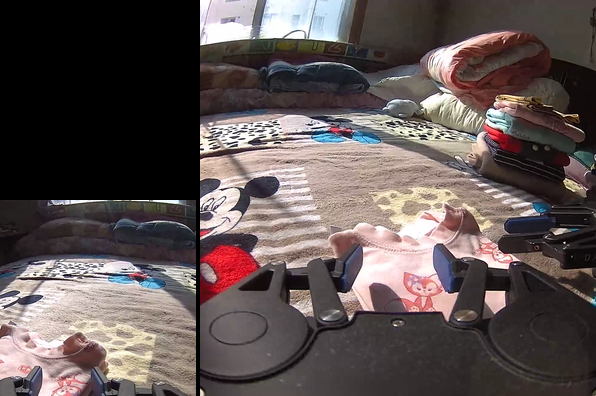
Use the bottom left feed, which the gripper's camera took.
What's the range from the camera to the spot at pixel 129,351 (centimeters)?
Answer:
25.3
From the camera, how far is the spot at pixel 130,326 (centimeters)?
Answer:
31.4
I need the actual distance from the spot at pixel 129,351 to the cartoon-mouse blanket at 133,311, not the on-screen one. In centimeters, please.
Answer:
12.3
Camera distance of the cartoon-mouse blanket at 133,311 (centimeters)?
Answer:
36.5
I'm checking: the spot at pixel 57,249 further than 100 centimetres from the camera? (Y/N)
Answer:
Y
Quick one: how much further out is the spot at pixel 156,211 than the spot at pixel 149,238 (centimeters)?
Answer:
29.2
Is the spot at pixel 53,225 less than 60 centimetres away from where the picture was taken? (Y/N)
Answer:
N
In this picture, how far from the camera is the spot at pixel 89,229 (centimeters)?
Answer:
128.1
